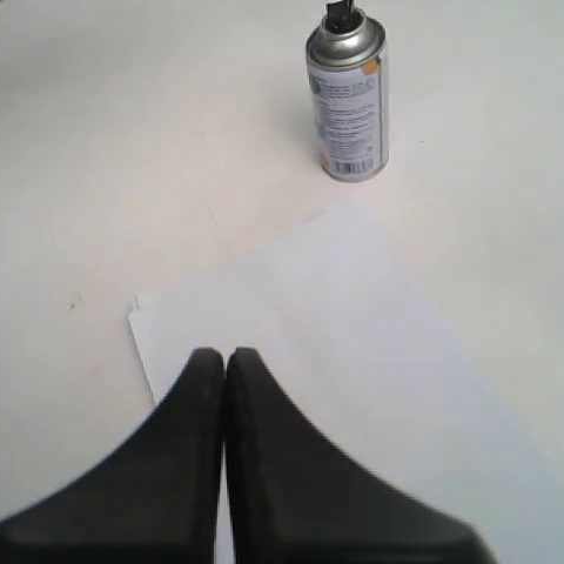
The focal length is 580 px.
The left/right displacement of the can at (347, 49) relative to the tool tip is 0.095m to the right.
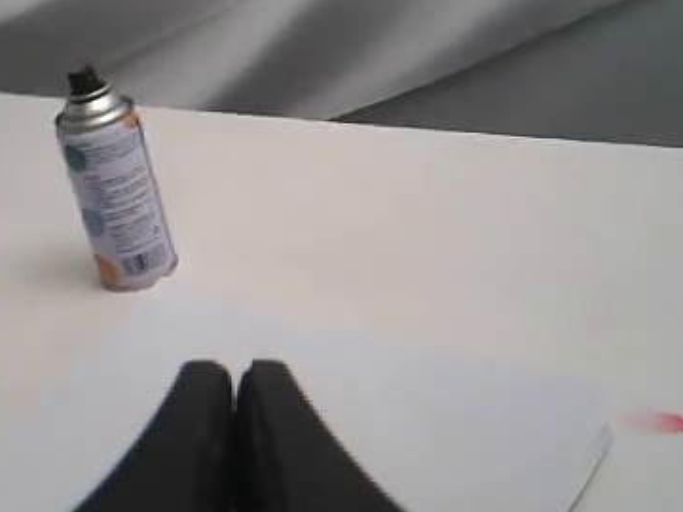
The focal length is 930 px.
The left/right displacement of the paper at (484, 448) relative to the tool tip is 0.130m to the right.
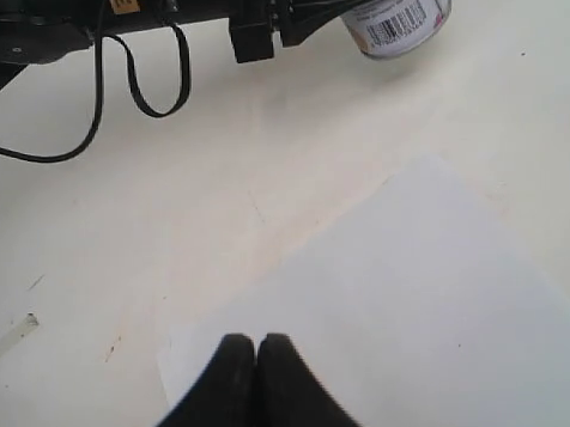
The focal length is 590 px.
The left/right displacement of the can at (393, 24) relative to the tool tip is 0.080m to the right.
